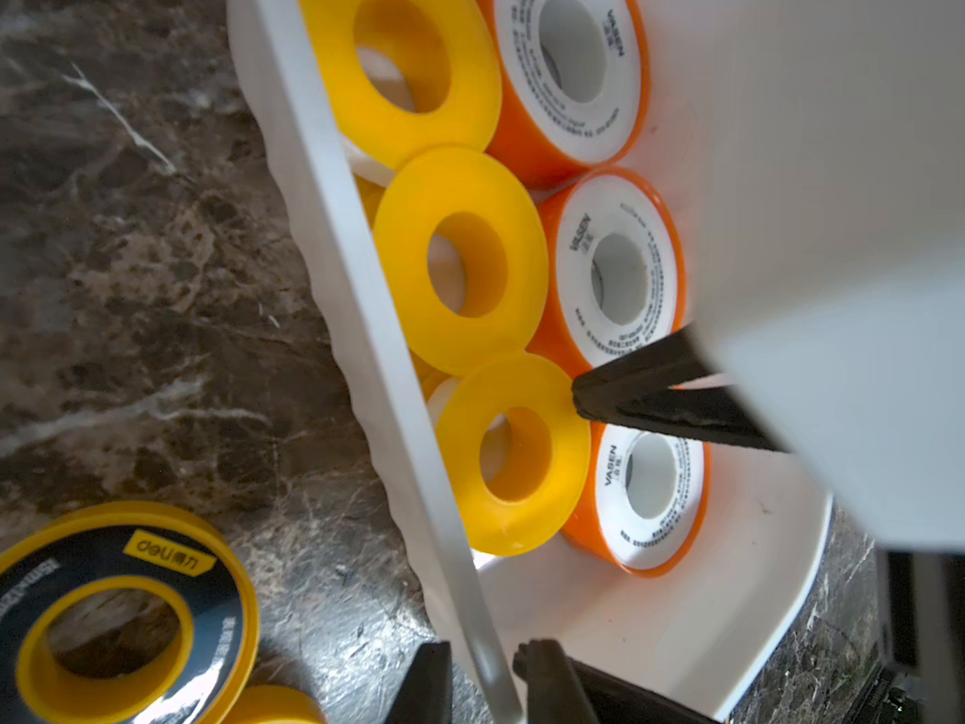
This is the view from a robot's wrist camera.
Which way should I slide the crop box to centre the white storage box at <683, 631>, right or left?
Right.
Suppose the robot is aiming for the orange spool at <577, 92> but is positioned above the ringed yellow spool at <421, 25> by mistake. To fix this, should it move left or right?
Right.
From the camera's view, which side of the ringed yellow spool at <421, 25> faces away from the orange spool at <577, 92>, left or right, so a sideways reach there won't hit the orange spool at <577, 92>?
Left.
